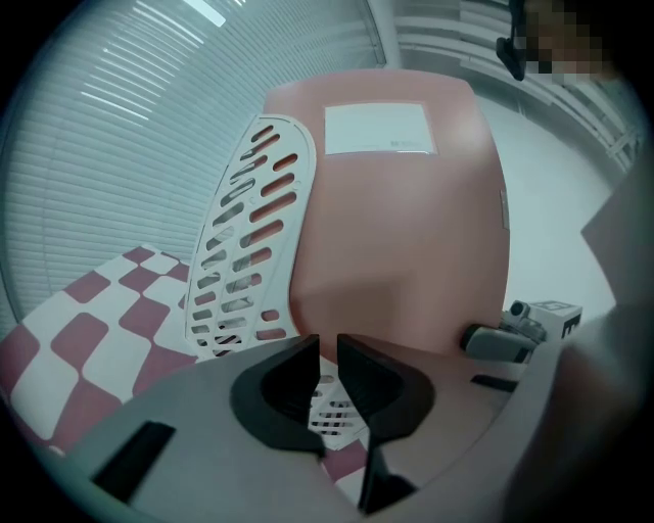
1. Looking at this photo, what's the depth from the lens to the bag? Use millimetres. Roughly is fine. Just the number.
no bag visible
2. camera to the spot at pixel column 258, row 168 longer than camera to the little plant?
not found
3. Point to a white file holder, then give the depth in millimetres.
column 245, row 235, 128 millimeters
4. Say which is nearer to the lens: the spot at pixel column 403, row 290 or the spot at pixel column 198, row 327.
spot at pixel column 403, row 290
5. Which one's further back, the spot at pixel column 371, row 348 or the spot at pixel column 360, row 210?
spot at pixel column 360, row 210
